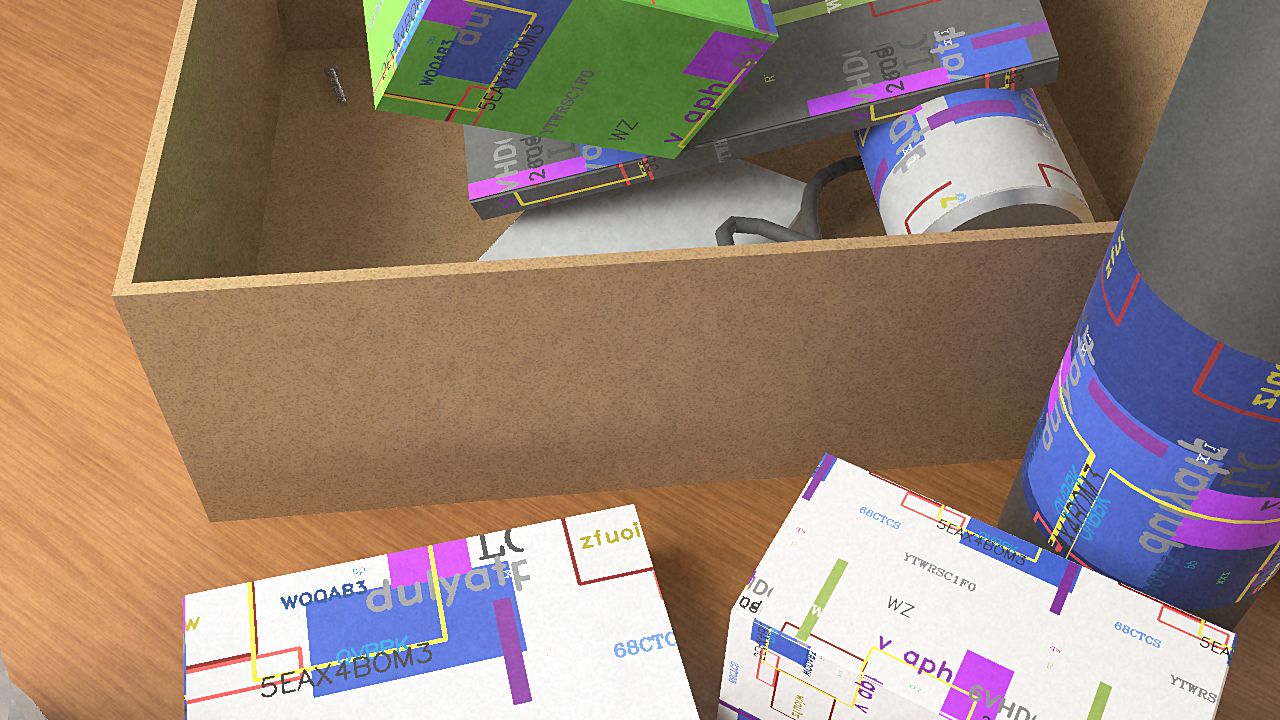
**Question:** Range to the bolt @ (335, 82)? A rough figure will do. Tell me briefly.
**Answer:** Maybe 629 mm.

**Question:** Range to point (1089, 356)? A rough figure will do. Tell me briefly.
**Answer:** Maybe 368 mm.

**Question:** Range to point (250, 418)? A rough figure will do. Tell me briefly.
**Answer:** Maybe 421 mm.

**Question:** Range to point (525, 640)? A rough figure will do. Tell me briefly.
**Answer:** Maybe 402 mm.

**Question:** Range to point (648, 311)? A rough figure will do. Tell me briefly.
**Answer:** Maybe 402 mm.

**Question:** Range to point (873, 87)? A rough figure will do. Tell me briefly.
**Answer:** Maybe 485 mm.

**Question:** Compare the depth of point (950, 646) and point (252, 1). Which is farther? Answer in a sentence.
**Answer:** Point (252, 1), it's more distant.

